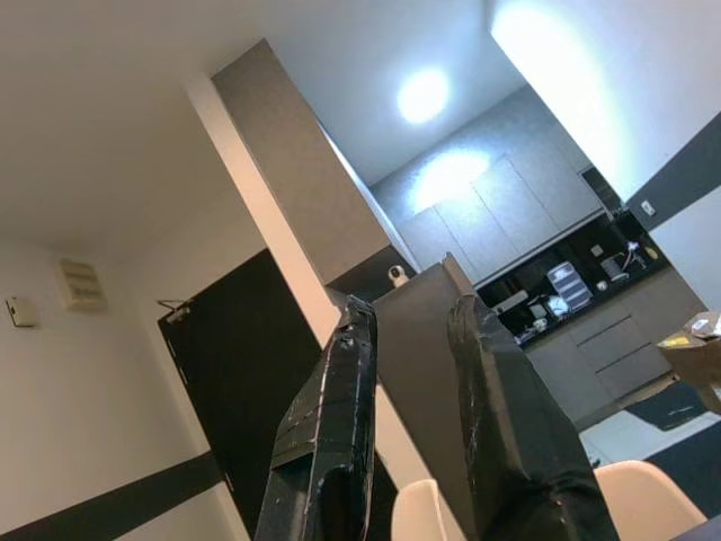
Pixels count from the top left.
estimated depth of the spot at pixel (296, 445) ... 7 cm.
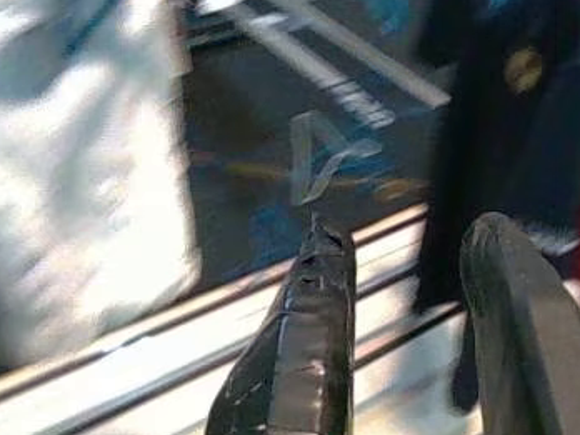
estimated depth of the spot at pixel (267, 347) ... 8 cm.
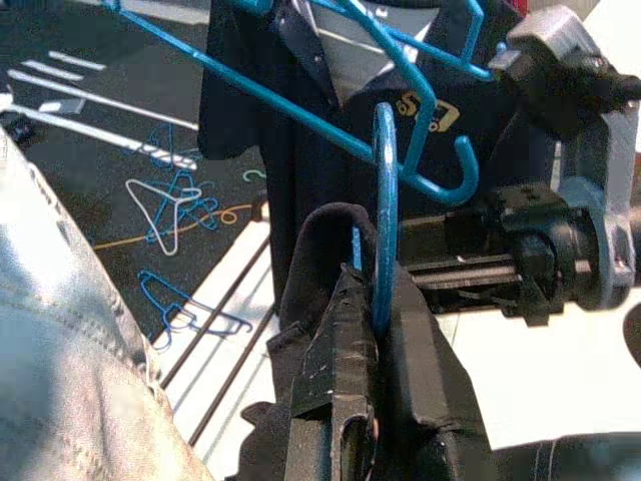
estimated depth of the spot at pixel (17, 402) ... 13 cm.
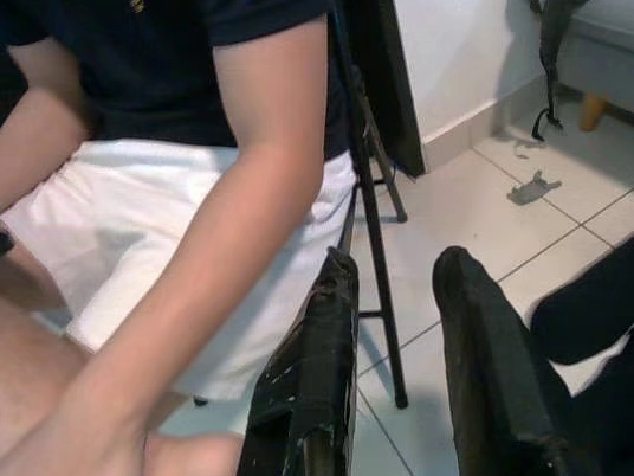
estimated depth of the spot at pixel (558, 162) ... 101 cm.
